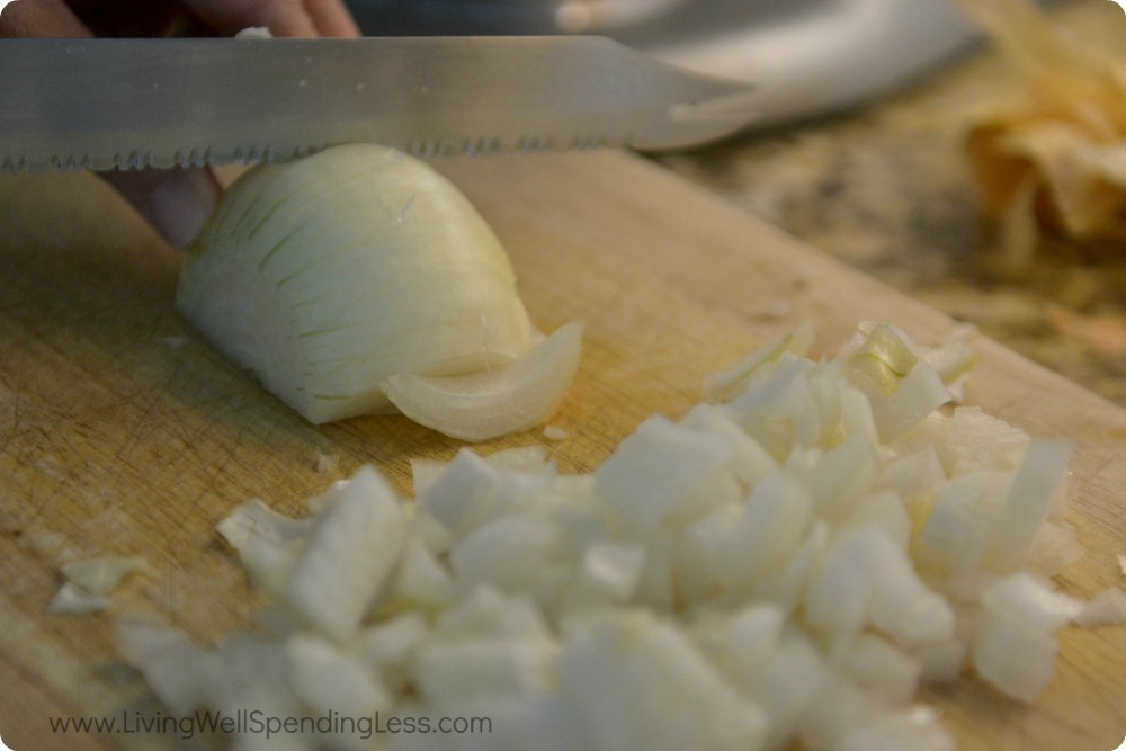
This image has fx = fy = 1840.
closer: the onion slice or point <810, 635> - point <810, 635>
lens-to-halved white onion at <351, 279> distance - 36.4 cm
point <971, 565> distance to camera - 33.1 cm
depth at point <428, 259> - 36.8 cm
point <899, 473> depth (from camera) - 33.8 cm
